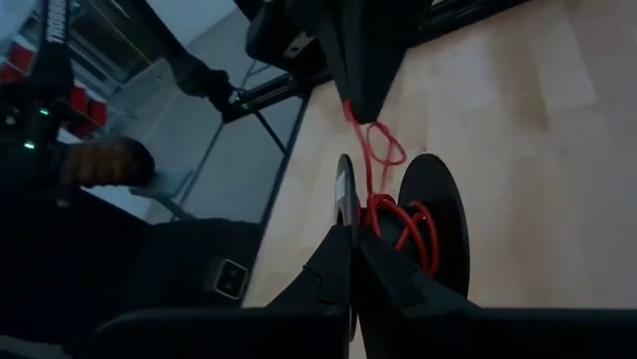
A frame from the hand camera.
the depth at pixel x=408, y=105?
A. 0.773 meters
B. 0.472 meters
B
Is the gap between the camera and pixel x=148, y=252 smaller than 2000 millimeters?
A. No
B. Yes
B
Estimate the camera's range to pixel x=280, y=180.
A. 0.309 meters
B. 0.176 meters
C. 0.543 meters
C
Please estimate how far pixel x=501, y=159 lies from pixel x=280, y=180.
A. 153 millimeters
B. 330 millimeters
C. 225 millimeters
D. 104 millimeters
B
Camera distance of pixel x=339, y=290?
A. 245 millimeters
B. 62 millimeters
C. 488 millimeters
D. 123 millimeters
B
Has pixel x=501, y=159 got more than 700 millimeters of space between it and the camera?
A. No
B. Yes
A
